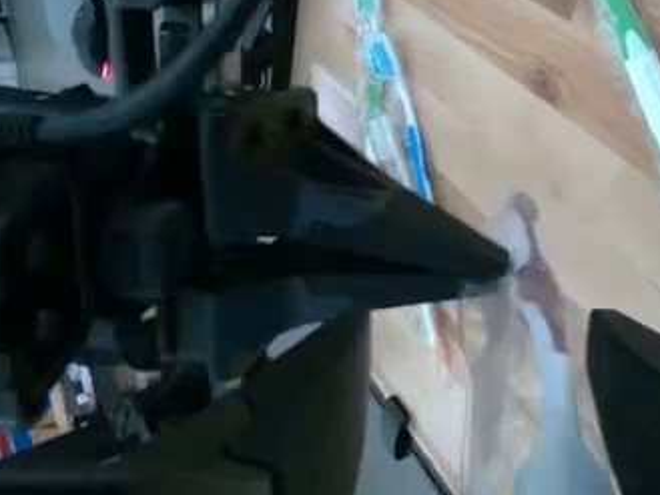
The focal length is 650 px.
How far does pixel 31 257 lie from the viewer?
0.466 feet

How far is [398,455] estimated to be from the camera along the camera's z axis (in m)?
0.568

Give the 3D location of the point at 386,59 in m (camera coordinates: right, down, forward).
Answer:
(0.040, -0.131, 0.448)

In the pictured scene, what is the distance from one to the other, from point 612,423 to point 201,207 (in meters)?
0.118

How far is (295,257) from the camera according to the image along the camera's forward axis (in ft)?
0.598

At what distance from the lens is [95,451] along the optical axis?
2.652 feet

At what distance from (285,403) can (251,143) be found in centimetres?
10.0

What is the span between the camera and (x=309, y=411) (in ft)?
0.234

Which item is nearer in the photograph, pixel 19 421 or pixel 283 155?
pixel 19 421

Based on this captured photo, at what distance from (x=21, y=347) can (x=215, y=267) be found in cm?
5.4

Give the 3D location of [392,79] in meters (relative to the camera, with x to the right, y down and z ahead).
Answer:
(0.044, -0.117, 0.448)

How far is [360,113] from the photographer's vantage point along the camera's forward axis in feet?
1.658

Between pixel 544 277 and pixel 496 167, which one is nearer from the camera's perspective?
pixel 544 277

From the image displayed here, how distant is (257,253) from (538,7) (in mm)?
225

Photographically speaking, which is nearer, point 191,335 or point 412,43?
point 191,335

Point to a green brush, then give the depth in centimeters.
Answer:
[628,41], 27.2 centimeters

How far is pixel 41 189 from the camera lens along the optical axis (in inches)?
5.64

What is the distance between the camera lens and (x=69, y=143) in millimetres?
155
